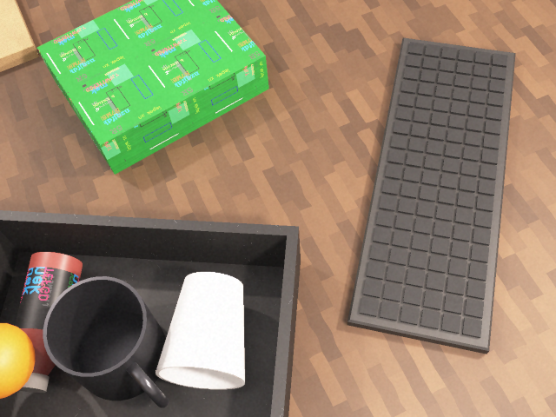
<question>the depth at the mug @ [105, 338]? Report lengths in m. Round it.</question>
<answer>0.63</answer>
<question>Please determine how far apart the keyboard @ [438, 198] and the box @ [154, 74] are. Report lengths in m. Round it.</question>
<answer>0.33</answer>
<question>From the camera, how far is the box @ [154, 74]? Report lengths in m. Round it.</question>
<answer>0.71</answer>
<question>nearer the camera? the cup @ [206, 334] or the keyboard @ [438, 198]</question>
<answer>cup</answer>
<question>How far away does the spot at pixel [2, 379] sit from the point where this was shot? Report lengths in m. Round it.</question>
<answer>0.53</answer>
